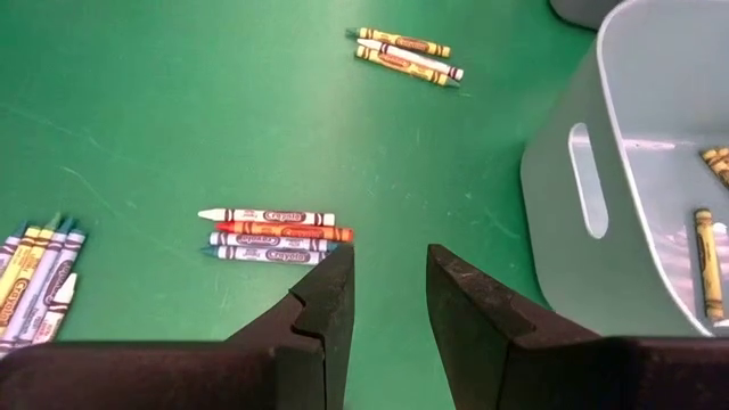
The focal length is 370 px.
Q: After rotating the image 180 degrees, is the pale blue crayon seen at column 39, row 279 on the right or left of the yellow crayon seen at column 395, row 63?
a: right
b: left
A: a
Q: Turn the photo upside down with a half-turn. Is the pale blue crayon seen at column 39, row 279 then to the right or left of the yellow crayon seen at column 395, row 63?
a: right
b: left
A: a
